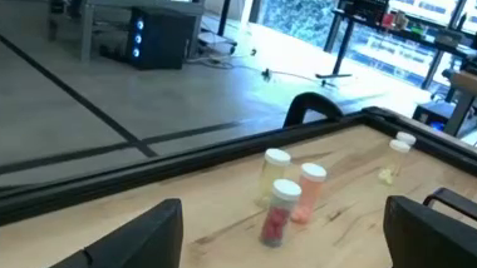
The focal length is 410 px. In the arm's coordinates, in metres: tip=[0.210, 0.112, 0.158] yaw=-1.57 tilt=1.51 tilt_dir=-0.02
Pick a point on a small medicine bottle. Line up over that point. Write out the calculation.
Small medicine bottle: pixel (313, 172)
Going straight down, the gripper lands: below the image
Gap right in the image ≈ 0.088 m
Gap up in the image ≈ 0.272 m
Image right, in the arm's axes = (cos(yaw), sin(yaw)) = (cos(-1.57), sin(-1.57)) = (0.001, -1.000)
Image up, in the arm's axes = (-sin(yaw), cos(yaw)) = (1.000, 0.001)
Move = gap right × image right + gap up × image up = 0.088 × (0.001, -1.000) + 0.272 × (1.000, 0.001) = (0.272, -0.088) m
Target = tip + move = (0.210, 0.112) + (0.272, -0.088) = (0.482, 0.024) m
Length of the move = √(0.272² + (-0.088)²) = 0.286 m
Lined up already (within 0.02 m)? 0.286 ≥ 0.02, so no
